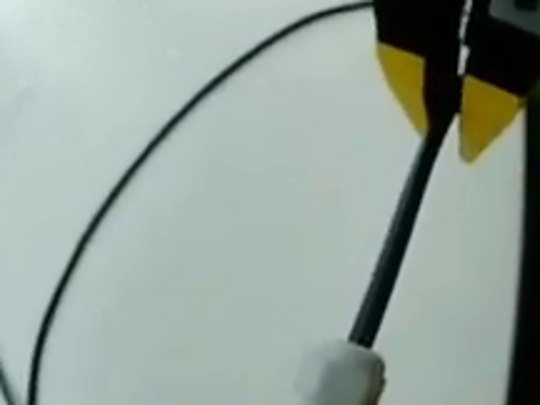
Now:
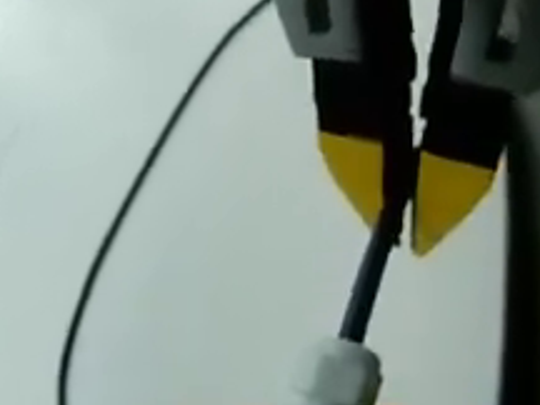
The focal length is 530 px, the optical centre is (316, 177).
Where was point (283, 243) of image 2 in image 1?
[282, 231]
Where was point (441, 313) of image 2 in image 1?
[443, 314]
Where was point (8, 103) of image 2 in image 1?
[14, 78]
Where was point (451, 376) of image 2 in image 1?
[450, 381]
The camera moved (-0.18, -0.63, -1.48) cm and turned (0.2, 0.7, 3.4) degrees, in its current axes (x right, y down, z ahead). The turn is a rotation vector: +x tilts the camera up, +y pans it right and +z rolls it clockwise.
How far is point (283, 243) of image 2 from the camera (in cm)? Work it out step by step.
Same point in image 1: (282, 231)
Lens distortion: small
With the camera's turn undone = (282, 231) rotated by (-0.2, -0.7, -3.4) degrees = (279, 235)
Disparity in y = 235 - 243 = -8 px, too small to triangulate
Depth ≈ 32.3 cm
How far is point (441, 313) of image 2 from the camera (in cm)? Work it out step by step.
Same point in image 1: (443, 314)
Lens distortion: too large to triangulate
Depth ≈ 25.7 cm
